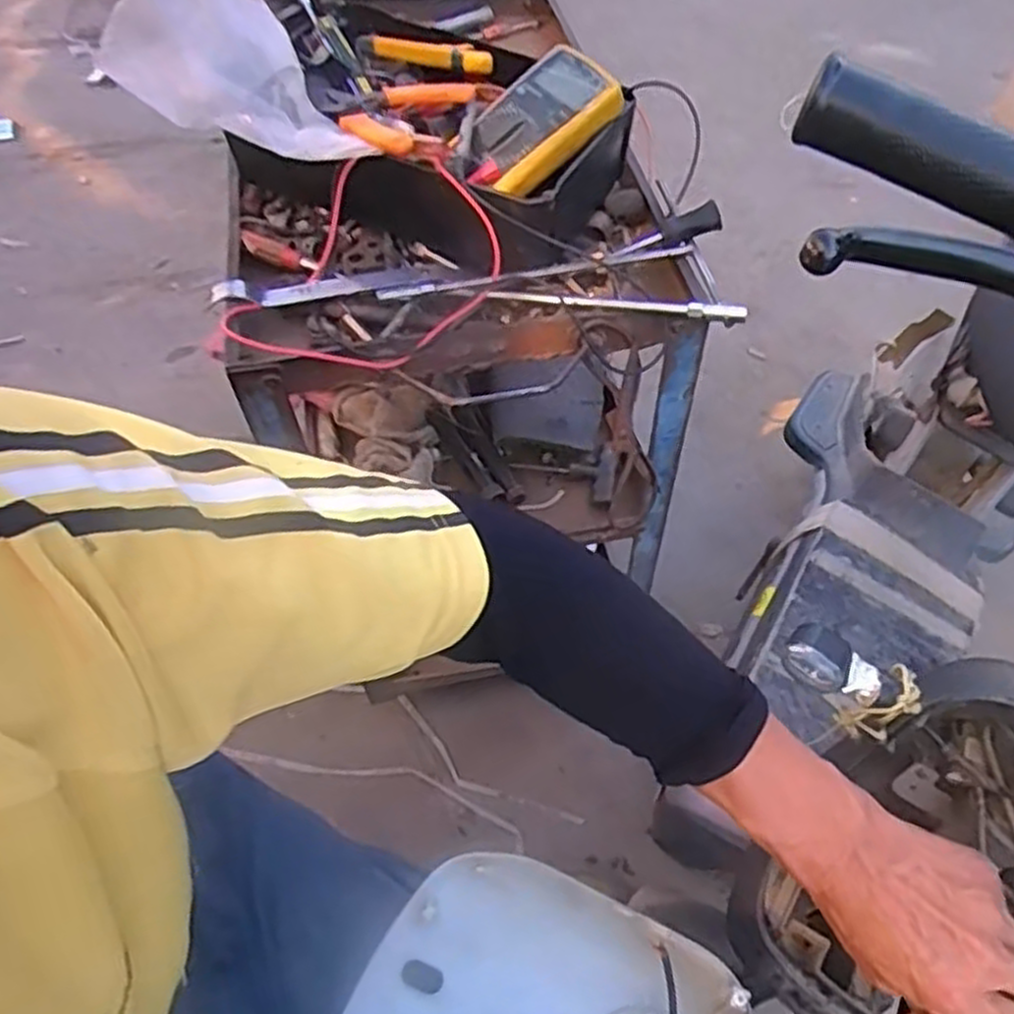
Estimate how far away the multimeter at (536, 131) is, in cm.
71.0
